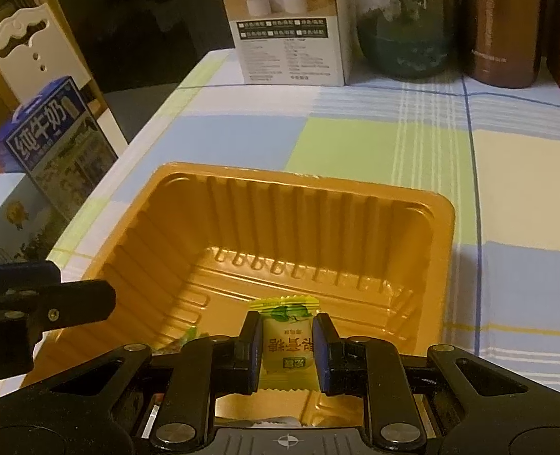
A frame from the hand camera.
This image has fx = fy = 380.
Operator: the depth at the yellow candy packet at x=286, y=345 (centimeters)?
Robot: 13.4
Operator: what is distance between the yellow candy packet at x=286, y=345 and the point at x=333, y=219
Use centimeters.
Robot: 12.7
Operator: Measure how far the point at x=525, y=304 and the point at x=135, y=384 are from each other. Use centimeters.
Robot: 24.9
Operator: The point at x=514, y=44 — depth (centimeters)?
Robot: 34.5
